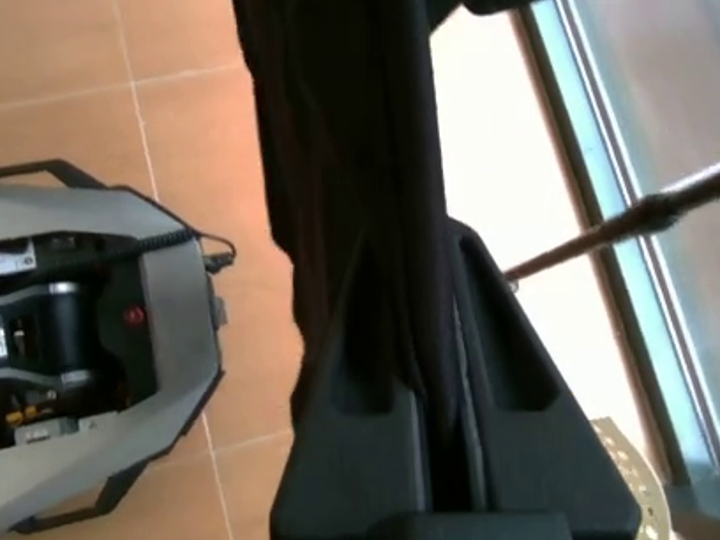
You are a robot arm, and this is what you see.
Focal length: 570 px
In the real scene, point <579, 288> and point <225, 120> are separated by 90 centimetres, point to point.
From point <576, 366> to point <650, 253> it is 31 centimetres.
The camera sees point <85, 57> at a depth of 122 centimetres.
